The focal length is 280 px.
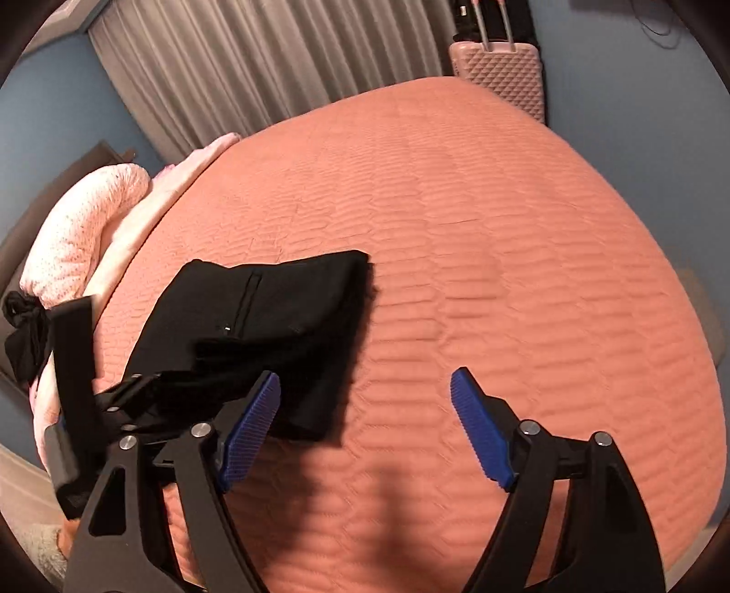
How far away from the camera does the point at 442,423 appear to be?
0.18 m

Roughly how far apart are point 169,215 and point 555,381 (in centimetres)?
109.6

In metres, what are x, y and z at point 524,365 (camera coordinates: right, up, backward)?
(0.122, -0.048, -0.186)

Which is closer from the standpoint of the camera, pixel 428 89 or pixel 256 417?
pixel 256 417

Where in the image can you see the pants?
(274, 310)

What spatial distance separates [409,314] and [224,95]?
2.00 meters

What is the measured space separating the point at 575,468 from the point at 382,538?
138mm

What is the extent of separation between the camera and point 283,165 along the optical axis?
2.042ft

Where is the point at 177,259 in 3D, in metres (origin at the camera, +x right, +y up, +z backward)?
(-0.389, 0.090, -0.488)

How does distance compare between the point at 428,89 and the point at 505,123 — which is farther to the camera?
the point at 428,89

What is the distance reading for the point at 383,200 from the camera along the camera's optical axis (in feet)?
1.23

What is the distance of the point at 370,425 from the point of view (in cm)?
19.1

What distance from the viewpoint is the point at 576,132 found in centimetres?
83.9

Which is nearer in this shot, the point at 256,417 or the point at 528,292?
the point at 256,417

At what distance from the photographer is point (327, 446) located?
0.620 feet

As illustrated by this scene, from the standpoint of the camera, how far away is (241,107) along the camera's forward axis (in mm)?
1400

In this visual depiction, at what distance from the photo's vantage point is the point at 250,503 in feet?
0.56

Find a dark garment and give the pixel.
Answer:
[23,329]

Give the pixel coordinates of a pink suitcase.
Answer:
(502, 73)

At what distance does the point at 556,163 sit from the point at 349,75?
1.50m
